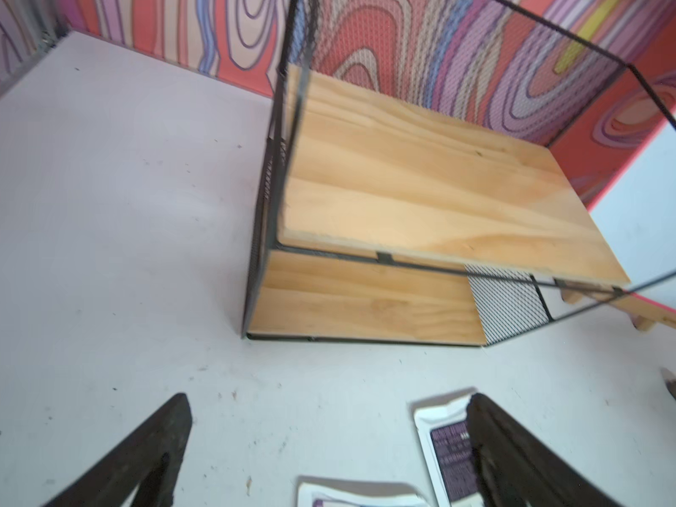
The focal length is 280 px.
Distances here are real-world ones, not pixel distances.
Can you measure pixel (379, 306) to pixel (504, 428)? 246 mm
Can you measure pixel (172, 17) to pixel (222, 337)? 439 mm
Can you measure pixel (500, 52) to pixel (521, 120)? 136 mm
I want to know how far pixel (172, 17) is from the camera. 399 mm
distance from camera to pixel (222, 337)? 265 mm
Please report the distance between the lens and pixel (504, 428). 80 mm
